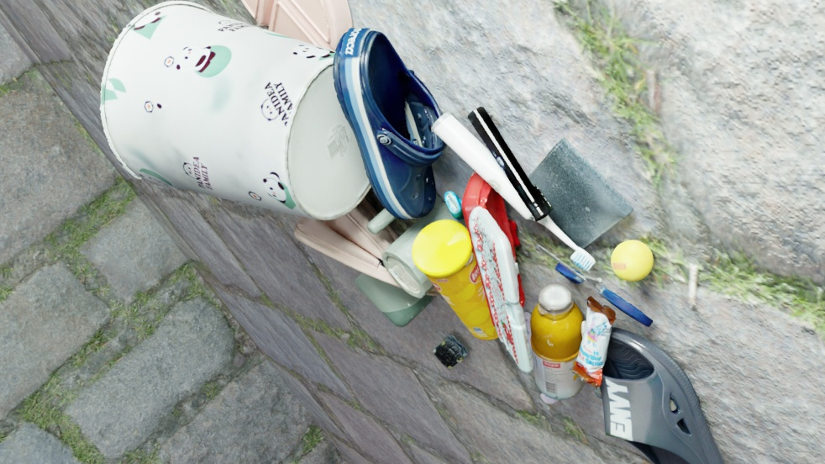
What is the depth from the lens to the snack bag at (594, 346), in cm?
86.9
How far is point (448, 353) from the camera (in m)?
1.304
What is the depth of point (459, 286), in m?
0.926
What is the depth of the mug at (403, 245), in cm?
99.7
